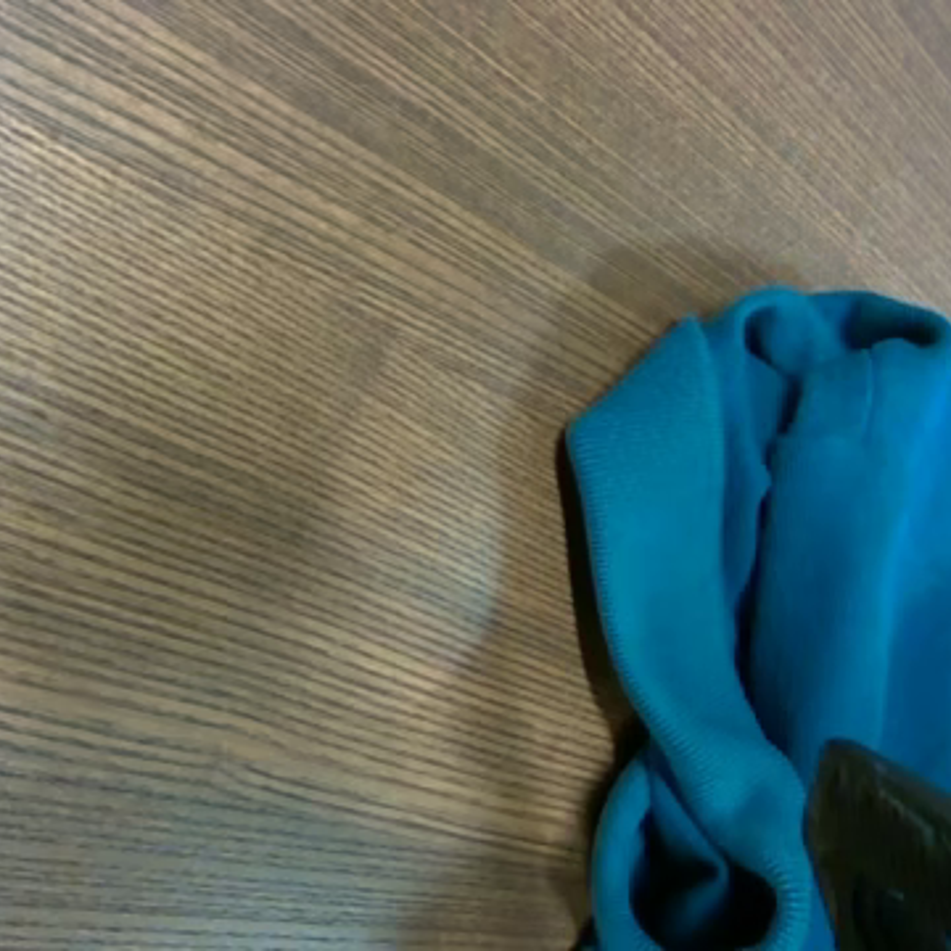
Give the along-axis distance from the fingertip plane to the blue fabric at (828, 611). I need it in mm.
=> 98 mm ahead.
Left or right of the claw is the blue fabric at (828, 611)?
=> Right, as far as I can tell.
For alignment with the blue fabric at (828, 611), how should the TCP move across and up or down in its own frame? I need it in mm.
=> Move the gripper 103 mm right and 46 mm down.
